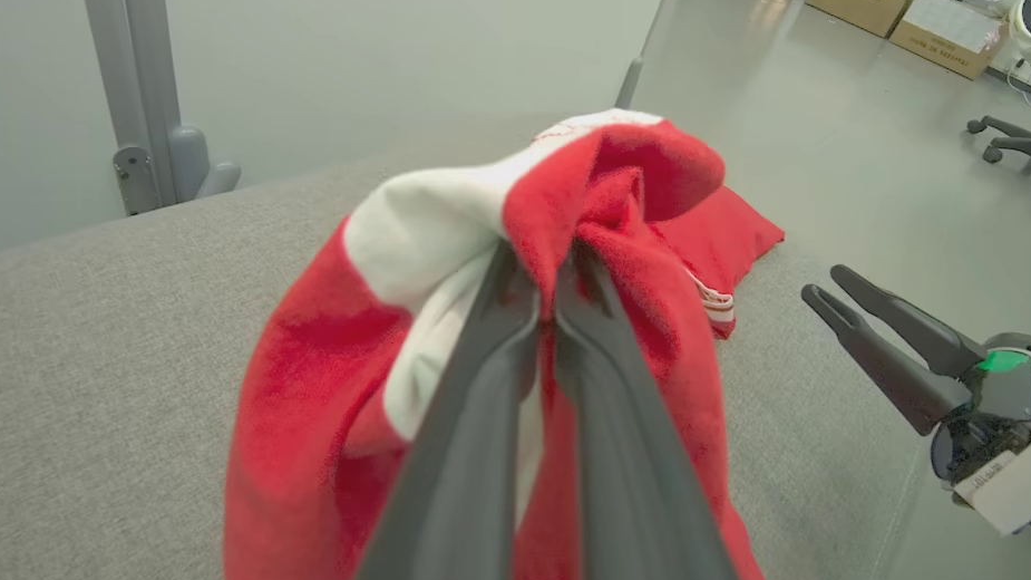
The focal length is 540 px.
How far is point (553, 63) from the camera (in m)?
1.085
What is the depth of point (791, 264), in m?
0.532
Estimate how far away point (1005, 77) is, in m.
3.167
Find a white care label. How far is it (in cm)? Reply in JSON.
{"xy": [1002, 460], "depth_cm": 22.7}
